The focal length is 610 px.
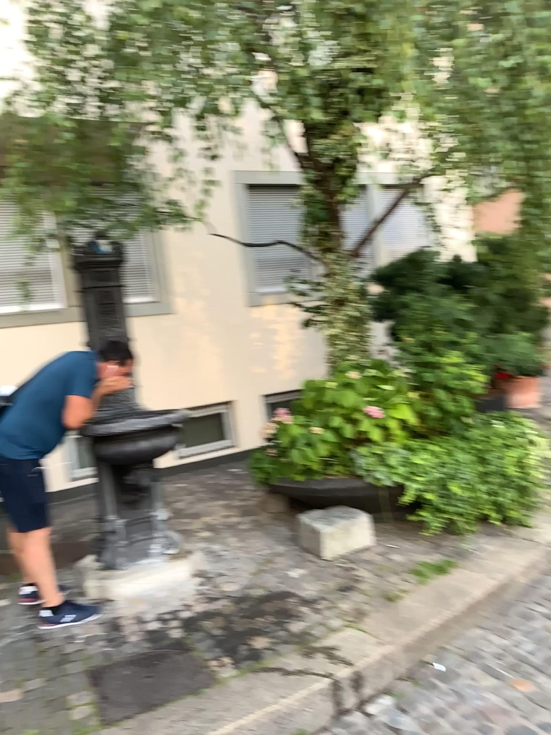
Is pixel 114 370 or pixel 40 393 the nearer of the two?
pixel 40 393

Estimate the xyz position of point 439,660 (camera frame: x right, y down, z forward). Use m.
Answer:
(0.75, 1.36, 2.83)

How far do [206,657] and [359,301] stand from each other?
2.86 metres

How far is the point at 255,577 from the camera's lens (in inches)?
142

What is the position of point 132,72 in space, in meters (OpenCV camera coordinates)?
(-0.55, -1.11, 2.32)

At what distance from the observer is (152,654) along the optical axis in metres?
2.88

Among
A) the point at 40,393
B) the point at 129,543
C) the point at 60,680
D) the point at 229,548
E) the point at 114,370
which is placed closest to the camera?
the point at 60,680

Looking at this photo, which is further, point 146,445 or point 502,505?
point 502,505

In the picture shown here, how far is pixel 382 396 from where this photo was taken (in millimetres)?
4012

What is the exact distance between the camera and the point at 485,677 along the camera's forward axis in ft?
8.77

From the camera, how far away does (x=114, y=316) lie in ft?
12.4

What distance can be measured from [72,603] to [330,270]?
2.97 metres

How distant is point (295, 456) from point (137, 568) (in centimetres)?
121

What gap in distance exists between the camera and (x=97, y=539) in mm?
3971

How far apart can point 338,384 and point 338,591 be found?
1413 mm

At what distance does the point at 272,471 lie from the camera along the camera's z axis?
4426 millimetres

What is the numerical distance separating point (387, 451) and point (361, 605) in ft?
3.48

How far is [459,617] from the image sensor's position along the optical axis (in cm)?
306

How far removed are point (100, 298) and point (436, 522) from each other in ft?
8.06

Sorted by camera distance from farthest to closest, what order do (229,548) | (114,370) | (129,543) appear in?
1. (229,548)
2. (129,543)
3. (114,370)

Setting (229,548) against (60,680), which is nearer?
(60,680)

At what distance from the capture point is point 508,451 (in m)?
4.12

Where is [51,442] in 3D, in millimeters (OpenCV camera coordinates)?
(-1183, 404, 3227)
